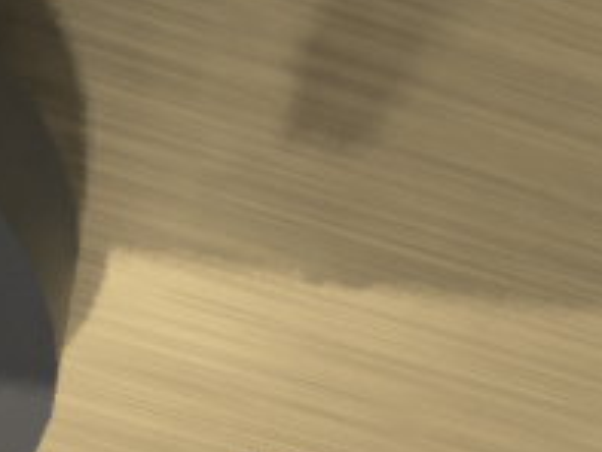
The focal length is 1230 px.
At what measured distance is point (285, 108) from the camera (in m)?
0.16

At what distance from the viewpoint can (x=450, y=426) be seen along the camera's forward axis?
198mm

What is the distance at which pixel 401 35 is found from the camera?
0.15 meters

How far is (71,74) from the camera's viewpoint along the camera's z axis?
15.5 cm
